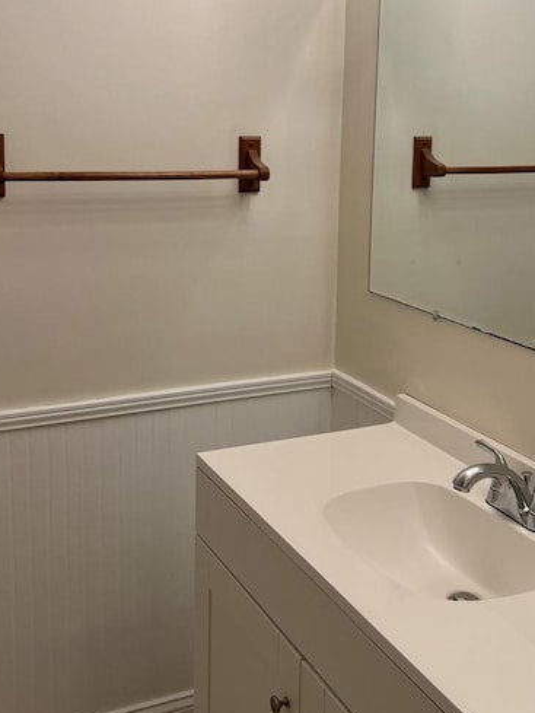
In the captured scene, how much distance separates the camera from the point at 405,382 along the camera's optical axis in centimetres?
204

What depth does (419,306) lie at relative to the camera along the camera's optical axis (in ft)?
6.42

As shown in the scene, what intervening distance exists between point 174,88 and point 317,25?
375mm

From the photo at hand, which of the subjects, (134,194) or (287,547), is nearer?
(287,547)

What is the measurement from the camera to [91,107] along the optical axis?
6.27 feet

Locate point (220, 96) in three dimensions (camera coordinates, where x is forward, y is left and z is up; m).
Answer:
(2.02, 0.10, 0.57)

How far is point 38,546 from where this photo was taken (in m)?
2.10

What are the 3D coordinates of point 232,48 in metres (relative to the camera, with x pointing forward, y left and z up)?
(2.01, 0.08, 0.67)

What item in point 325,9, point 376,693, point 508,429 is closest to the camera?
point 376,693

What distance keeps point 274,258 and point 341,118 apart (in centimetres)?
36

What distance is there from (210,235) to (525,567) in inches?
38.7

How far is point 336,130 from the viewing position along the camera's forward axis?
7.11ft

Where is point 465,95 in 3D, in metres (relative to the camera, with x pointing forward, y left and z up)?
(1.78, -0.38, 0.50)

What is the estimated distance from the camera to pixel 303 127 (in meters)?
2.13

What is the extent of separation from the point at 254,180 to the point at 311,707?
1094 mm

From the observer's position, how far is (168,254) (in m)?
2.06

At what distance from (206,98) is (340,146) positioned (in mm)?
352

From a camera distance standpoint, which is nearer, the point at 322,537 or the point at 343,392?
the point at 322,537

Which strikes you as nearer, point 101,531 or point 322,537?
point 322,537

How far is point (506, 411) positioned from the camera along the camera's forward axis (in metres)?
1.74

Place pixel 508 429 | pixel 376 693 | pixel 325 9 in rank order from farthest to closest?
pixel 325 9 → pixel 508 429 → pixel 376 693

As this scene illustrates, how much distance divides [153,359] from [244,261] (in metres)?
0.30

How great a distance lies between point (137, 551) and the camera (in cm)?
220
